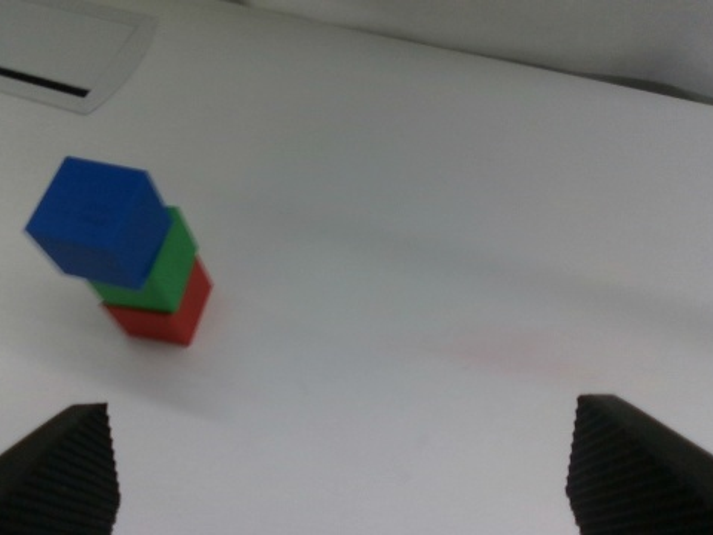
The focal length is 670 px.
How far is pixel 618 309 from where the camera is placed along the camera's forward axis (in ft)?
1.526

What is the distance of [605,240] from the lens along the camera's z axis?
49.3 cm

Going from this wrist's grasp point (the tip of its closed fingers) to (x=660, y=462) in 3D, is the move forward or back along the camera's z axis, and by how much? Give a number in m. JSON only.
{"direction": "back", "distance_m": 0.026}

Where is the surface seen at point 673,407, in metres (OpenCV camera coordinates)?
(0.195, 0.087, 0.430)

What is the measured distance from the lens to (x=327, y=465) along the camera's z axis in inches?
16.44

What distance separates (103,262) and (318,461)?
179 millimetres

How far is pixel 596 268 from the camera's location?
482mm

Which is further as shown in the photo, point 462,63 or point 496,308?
point 462,63

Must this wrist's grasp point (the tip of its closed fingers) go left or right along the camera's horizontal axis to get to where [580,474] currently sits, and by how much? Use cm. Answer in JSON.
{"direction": "right", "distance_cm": 3.8}

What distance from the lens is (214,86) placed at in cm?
58.7

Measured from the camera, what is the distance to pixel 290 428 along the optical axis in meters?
0.430

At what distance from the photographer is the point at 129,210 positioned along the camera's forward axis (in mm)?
356

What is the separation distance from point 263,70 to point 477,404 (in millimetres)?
347

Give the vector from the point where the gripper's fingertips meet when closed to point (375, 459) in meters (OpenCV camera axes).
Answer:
(0.012, 0.087, 0.299)

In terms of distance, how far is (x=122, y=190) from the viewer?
0.360 m

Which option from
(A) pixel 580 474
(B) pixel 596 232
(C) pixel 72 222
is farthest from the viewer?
(B) pixel 596 232

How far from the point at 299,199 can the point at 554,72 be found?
0.244 m

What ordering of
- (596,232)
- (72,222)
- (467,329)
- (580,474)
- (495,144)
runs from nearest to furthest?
(580,474), (72,222), (467,329), (596,232), (495,144)

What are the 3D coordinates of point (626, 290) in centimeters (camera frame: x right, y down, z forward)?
(18.3, 1.6, 47.2)

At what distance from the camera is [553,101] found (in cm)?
56.0

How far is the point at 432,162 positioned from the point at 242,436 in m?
0.257

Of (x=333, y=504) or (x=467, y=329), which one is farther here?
(x=467, y=329)

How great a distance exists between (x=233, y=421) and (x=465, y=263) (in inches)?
7.73

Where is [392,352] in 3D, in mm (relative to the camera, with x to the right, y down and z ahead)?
(24, 58, 455)

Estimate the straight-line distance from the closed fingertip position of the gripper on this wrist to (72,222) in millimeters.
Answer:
284

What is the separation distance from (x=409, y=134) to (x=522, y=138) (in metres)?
0.088
